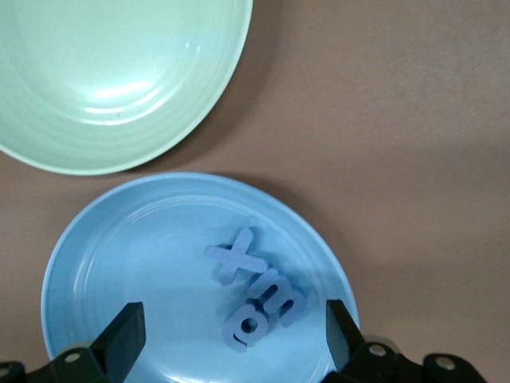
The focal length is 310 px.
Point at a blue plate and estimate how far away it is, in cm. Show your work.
Position in the image: (119, 263)
Endpoints: (45, 277), (346, 277)
Apparent size = 346 - 45 = 301 px
Real size: about 18.3 cm
Distance = focal length * real size / apparent size = 310 * 18.3 / 301 = 18.8 cm
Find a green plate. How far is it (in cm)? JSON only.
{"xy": [104, 88], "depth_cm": 19.3}
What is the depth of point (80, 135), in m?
0.190
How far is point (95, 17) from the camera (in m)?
0.188
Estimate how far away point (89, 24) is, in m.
0.189
